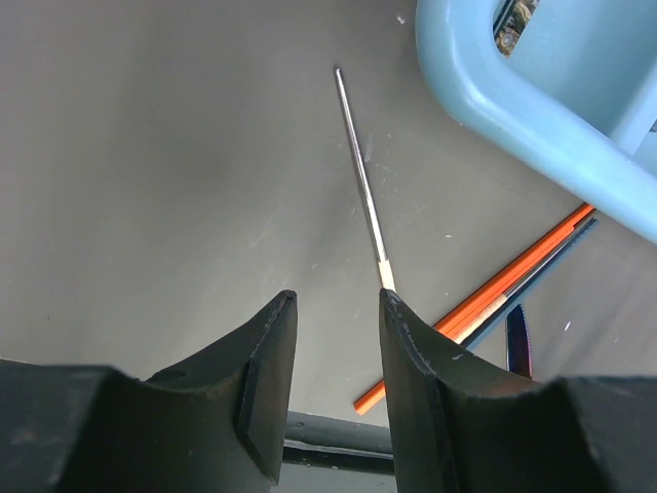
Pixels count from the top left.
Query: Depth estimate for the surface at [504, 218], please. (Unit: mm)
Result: 248 millimetres.
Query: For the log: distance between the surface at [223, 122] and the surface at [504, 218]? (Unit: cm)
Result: 17.4 centimetres.
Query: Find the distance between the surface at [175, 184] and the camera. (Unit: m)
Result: 0.186 metres.
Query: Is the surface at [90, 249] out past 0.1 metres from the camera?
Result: Yes.
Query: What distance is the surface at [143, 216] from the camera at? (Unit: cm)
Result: 18.7 centimetres.
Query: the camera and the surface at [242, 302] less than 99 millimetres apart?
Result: No.
